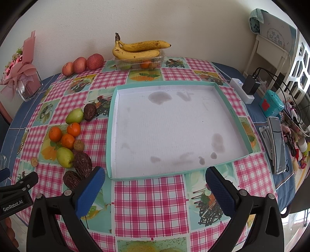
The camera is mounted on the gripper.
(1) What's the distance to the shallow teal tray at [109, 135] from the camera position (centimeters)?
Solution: The shallow teal tray at [109, 135] lies at roughly 21.4 cm from the camera.
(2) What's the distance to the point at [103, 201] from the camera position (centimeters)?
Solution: The point at [103, 201] lies at roughly 17.1 cm from the camera.
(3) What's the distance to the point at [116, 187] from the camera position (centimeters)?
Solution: The point at [116, 187] lies at roughly 18.7 cm from the camera.
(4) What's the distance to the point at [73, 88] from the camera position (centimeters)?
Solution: The point at [73, 88] lies at roughly 34.1 cm from the camera.
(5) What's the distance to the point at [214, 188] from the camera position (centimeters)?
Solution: The point at [214, 188] lies at roughly 8.2 cm from the camera.
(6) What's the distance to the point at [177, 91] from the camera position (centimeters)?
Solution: The point at [177, 91] lies at roughly 31.3 cm from the camera.
